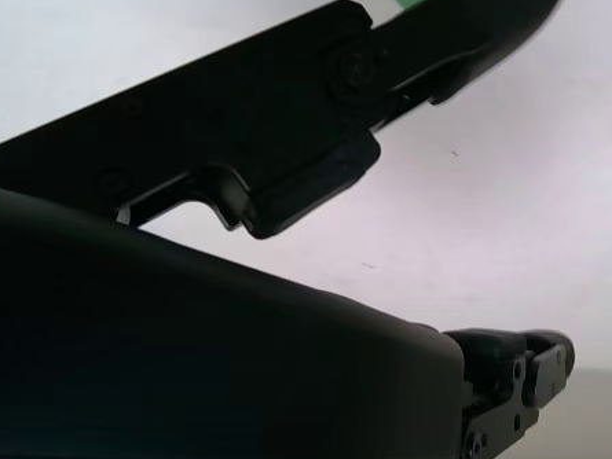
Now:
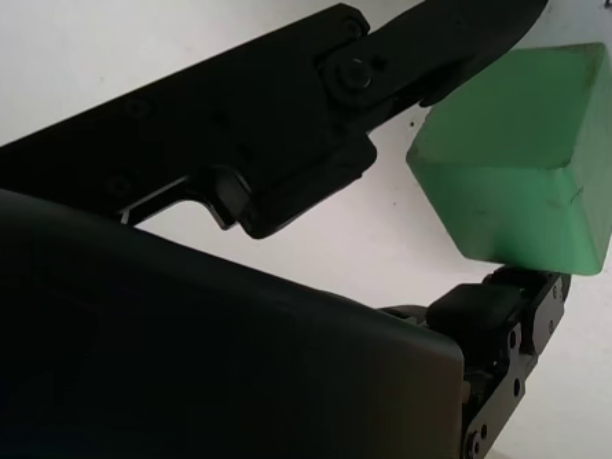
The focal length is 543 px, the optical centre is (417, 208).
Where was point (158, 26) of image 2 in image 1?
[119, 4]
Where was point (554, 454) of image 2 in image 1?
[602, 335]
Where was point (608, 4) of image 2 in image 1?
out of view
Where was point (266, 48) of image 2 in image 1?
on the gripper
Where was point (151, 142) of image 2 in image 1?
on the gripper
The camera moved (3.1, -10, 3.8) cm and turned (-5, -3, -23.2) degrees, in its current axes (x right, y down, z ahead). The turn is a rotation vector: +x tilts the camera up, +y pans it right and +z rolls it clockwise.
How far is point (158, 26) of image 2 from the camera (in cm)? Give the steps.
Same point in image 1: (119, 4)
Lens distortion: small
Without the rotation = (119, 4) rotated by (5, 3, 23.2) degrees = (257, -145)
Disparity in y = -145 - 26 = -171 px
Pixels from centre = -145 - 208 = -353 px
Depth = (focal length * move down - pixels from centre * move ahead) / disparity = (543 * (-10) - (-353) * 3.8) / (-171) = (-5430 - (-1341.4)) / (-171) = -4088.6 / (-171) = 23.9 cm
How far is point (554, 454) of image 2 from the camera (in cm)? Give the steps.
Same point in image 1: (602, 335)
Lens distortion: small
Without the rotation = (602, 335) rotated by (5, 3, 23.2) degrees = (573, 356)
Disparity in y = 356 - 454 = -98 px
Pixels from centre = 356 - 208 = 148 px
Depth = (focal length * move down - pixels from centre * move ahead) / disparity = (543 * (-10) - 148 * 3.8) / (-98) = (-5430 - 562.4) / (-98) = -5992.4 / (-98) = 61.1 cm
